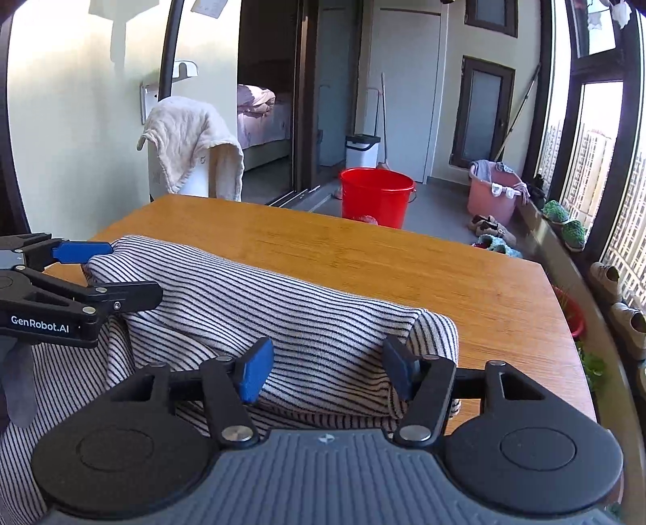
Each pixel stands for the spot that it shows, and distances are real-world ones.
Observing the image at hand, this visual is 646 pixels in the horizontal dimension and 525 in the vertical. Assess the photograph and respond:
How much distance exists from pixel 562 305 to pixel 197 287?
1.166m

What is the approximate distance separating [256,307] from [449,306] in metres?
0.171

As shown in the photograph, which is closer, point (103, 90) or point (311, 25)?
point (103, 90)

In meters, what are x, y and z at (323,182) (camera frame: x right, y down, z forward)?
(-0.024, -0.634, 2.041)

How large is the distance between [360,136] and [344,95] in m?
0.548

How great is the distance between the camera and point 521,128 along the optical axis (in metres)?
1.829

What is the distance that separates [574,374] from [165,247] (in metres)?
0.348

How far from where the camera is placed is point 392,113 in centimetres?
215.3

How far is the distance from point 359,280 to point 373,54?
2.457 metres

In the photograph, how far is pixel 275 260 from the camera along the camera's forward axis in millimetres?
298

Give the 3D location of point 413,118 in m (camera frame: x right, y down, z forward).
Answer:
(0.698, -1.245, 2.122)

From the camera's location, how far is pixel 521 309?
9.80 inches

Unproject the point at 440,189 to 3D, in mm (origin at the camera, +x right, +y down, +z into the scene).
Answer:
(926, -686, 2262)

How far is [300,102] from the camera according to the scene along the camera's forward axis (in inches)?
59.89

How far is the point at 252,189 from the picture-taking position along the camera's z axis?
1892 millimetres

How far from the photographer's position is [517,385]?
0.070 metres

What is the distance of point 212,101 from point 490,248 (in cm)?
138.6

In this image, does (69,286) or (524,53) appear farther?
(524,53)

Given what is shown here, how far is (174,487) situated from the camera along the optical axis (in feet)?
0.121

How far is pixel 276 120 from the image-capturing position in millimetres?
2139

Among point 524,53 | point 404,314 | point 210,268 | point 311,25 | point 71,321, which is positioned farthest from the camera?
point 524,53

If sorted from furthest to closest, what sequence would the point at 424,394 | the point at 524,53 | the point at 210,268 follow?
the point at 524,53, the point at 210,268, the point at 424,394
